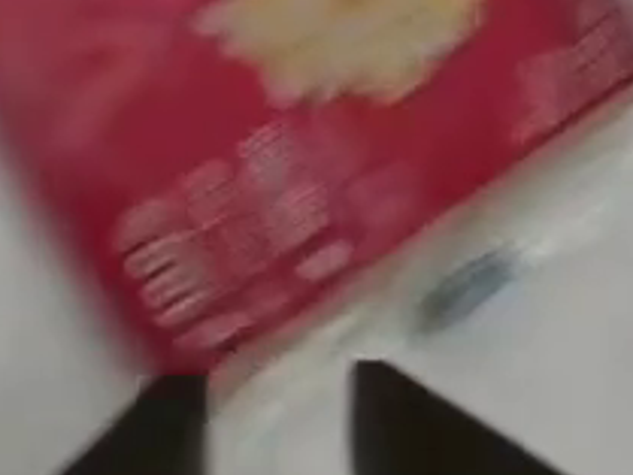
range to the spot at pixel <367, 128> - 14 cm
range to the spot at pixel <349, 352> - 15 cm
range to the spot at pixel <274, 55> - 14 cm
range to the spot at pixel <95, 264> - 13 cm
